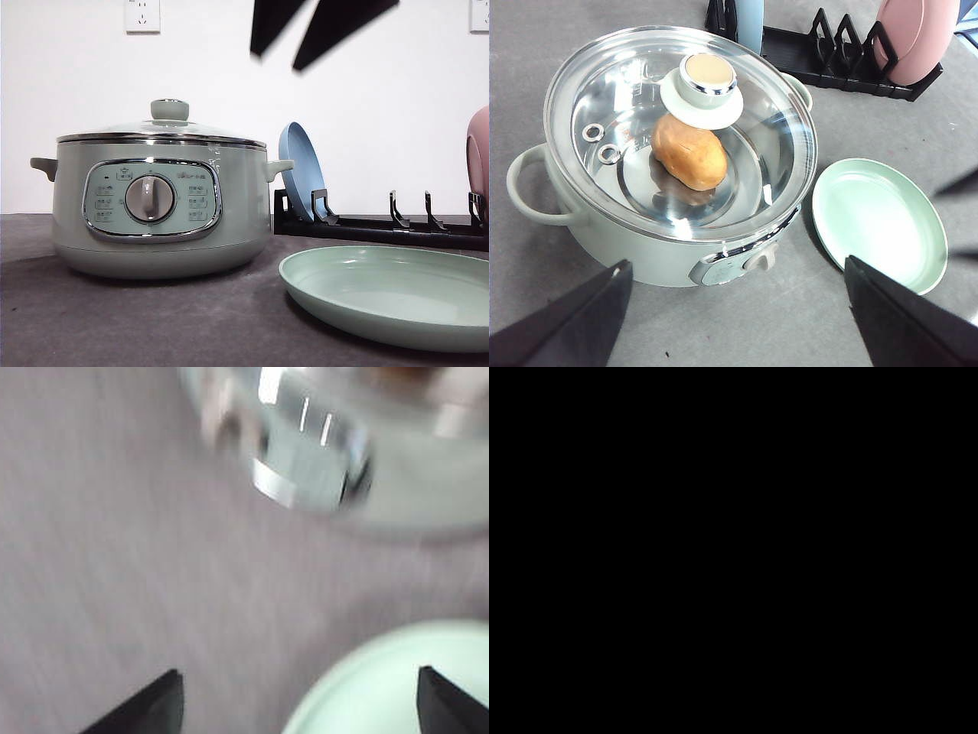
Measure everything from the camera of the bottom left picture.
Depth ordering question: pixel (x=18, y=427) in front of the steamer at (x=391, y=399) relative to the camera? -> No
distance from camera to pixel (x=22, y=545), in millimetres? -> It's roughly 321 millimetres from the lens.
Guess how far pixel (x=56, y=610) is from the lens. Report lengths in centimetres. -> Its depth is about 31 centimetres.
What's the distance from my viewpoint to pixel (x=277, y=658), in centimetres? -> Its depth is about 30 centimetres.
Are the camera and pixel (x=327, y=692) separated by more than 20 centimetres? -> Yes
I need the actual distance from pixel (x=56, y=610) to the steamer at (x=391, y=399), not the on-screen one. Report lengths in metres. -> About 0.21 metres apart.
